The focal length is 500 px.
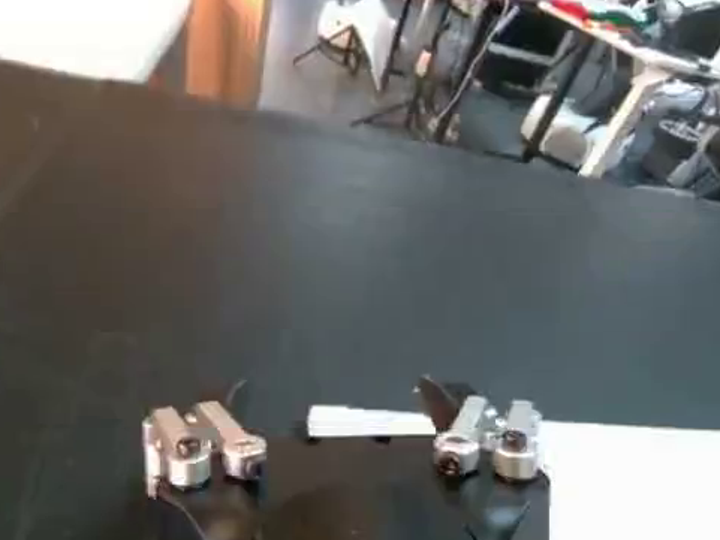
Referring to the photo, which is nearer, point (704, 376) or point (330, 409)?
point (330, 409)

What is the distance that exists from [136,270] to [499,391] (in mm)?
229

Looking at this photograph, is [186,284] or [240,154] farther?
[240,154]

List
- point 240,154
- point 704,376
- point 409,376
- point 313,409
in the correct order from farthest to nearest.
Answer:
point 240,154
point 704,376
point 409,376
point 313,409

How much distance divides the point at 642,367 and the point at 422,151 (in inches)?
11.50

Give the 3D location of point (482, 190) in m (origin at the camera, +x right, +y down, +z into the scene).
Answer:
(0.119, -0.078, 0.500)

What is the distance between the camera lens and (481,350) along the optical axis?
322 mm

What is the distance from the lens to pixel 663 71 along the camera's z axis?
158.9 cm

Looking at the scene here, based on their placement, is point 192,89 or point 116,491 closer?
point 116,491

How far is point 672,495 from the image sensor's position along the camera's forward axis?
256 millimetres

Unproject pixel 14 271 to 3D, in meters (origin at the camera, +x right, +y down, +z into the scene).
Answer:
(-0.195, 0.001, 0.260)

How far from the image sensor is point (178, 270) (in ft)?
0.98

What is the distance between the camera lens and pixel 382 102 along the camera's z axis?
117.53 inches

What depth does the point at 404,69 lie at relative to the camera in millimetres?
3365

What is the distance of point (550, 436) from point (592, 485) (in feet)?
0.09

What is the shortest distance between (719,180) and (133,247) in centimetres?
249.2

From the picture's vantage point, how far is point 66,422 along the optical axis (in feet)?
0.68

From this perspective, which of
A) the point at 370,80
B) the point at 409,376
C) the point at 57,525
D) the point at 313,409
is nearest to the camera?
the point at 57,525

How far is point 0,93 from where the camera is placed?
395 mm

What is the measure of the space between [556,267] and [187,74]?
873mm

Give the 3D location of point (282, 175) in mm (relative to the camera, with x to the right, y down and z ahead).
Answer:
(-67, -81, 420)

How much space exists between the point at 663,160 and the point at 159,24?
10.798 feet

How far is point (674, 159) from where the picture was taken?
3.12 metres
